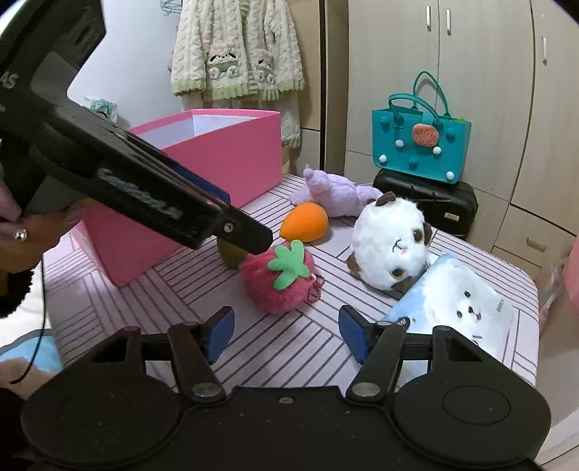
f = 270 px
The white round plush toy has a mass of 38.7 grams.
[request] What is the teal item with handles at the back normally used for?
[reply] Carrying belongings
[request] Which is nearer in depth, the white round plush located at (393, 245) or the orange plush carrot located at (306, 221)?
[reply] The white round plush
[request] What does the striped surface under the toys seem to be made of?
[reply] It seems to be made of woven fabric.
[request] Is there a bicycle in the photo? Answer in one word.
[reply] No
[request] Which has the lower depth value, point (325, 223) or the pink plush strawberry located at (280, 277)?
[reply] The pink plush strawberry located at (280, 277)
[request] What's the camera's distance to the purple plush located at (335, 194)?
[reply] Roughly 26.5 cm
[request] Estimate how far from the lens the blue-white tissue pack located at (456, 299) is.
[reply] Roughly 17.6 cm
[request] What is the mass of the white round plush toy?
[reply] The white round plush toy has a mass of 38.7 grams.
